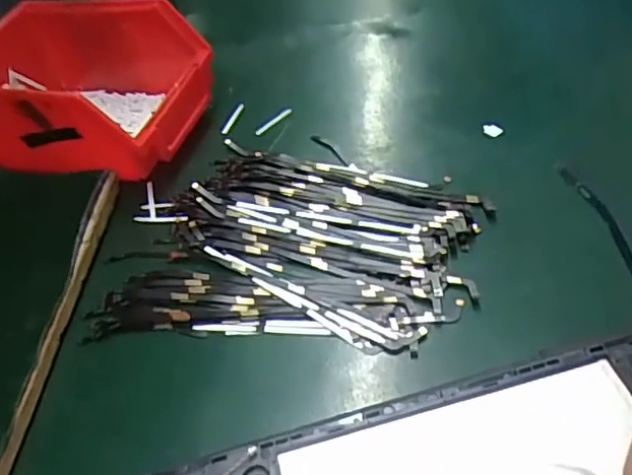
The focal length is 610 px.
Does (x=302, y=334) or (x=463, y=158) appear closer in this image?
(x=302, y=334)

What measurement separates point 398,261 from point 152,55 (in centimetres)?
22.2

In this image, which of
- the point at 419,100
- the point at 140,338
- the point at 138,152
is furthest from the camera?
the point at 419,100

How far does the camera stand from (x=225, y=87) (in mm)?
431

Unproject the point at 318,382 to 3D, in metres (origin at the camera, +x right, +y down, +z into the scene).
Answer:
(0.001, 0.064, 0.271)

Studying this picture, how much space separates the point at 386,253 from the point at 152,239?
0.13 metres

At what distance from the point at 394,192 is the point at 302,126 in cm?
8.6

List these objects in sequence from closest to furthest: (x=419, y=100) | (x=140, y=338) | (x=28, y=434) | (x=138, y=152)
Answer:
(x=28, y=434), (x=140, y=338), (x=138, y=152), (x=419, y=100)

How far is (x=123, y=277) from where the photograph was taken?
32.3 centimetres

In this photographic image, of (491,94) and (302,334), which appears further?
(491,94)

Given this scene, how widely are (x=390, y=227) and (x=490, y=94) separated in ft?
0.50

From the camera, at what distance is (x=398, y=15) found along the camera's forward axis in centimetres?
46.7

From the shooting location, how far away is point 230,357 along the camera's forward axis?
0.942 feet

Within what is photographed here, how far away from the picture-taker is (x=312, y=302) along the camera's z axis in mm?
298

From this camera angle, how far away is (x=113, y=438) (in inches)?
10.32

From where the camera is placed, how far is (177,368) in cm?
28.5

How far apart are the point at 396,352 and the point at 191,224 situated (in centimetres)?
13.4

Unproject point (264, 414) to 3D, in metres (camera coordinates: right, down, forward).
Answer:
(-0.022, 0.076, 0.263)

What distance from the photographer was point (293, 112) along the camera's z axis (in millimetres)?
411

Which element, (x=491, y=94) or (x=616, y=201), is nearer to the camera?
(x=616, y=201)

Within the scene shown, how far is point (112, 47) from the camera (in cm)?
40.6

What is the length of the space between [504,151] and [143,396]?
0.24 metres

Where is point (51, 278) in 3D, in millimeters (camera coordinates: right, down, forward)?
(-135, 21, 305)
